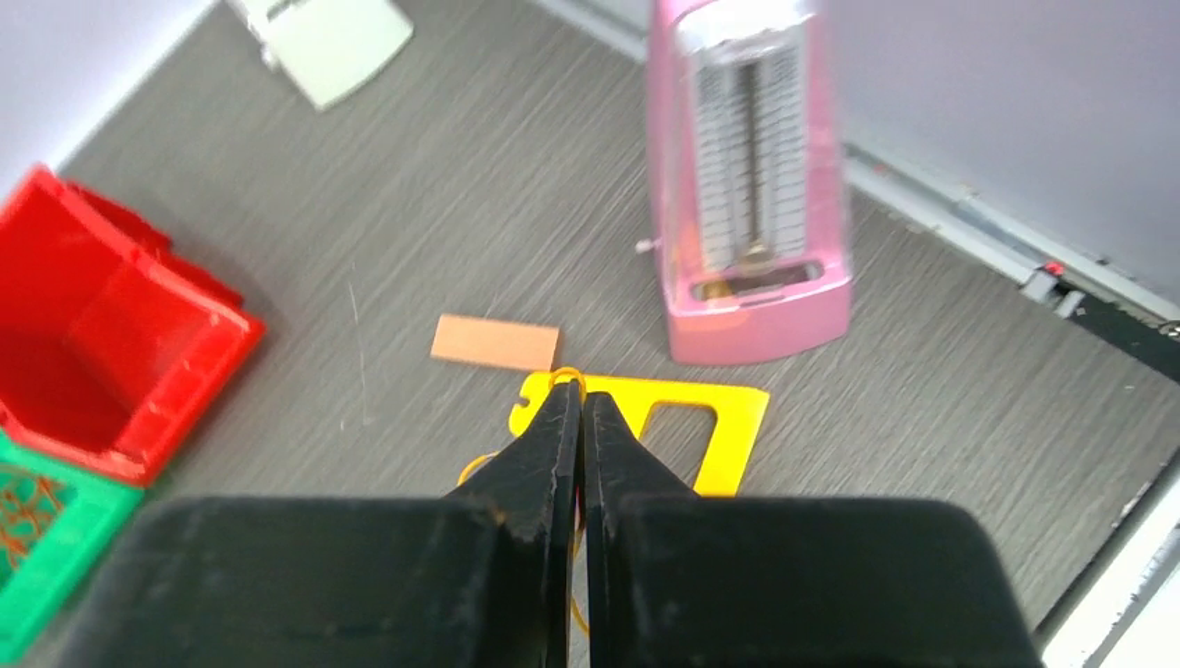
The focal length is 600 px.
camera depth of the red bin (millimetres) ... 428
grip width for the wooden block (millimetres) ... 26
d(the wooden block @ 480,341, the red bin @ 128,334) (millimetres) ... 282
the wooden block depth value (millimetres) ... 345
